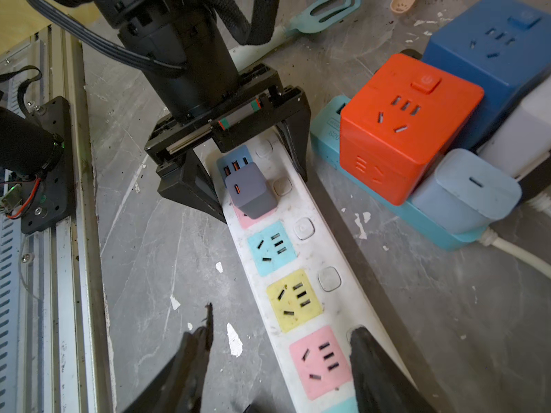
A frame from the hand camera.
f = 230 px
Q: Now determine: the white power strip at (x=339, y=303) or the teal strip at (x=329, y=136), which is farther from the camera?
A: The teal strip.
Q: In terms of depth, which comes first from the camera: pixel (x=242, y=21) or the grey plug at (x=251, y=191)?
A: Closer: pixel (x=242, y=21)
Q: Which of pixel (x=69, y=182) and pixel (x=357, y=168) is the camera farther from?
A: Pixel (x=69, y=182) is further.
Q: depth check: pixel (x=64, y=282) vs pixel (x=322, y=284), which is farther
A: Pixel (x=64, y=282).
Q: Tell me the distance from the camera to pixel (x=264, y=49).
A: Pixel (x=264, y=49) sits about 11.6 inches away.
Q: At what distance from the camera does pixel (x=247, y=208) appear?
A: Somewhere near 7.1 inches.
Q: Estimate, in the real 3D scene, the distance from the white power strip at (x=339, y=303) to the grey plug at (x=251, y=191).
A: Best guess: 3.9 inches.
Q: Checking: how far is pixel (x=322, y=284) from the teal strip at (x=329, y=136)?
A: About 4.8 inches apart.
